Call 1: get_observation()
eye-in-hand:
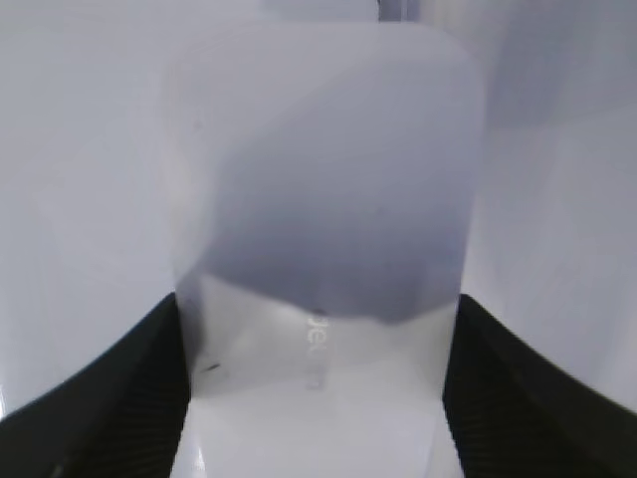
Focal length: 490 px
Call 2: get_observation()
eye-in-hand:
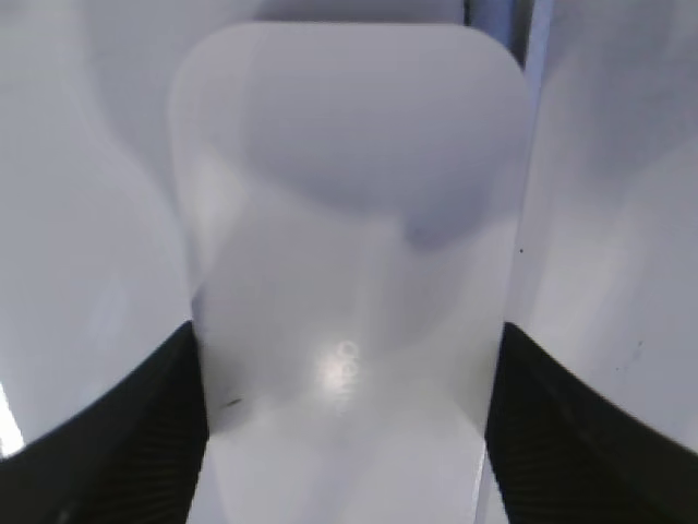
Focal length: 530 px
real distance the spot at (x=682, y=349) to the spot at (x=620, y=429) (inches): 5.4
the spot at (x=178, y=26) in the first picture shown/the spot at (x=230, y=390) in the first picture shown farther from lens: spot at (x=178, y=26) in the first picture shown
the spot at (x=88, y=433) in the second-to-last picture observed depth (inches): 2.6
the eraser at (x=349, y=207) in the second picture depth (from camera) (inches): 3.8
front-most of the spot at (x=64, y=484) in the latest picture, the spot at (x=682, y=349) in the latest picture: spot at (x=64, y=484) in the latest picture
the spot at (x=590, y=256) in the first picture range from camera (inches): 10.8
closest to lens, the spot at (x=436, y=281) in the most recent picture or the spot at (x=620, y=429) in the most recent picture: spot at (x=620, y=429) in the most recent picture
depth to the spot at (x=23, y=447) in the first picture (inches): 2.5
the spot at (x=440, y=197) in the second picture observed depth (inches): 3.7
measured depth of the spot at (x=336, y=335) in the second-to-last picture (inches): 4.3
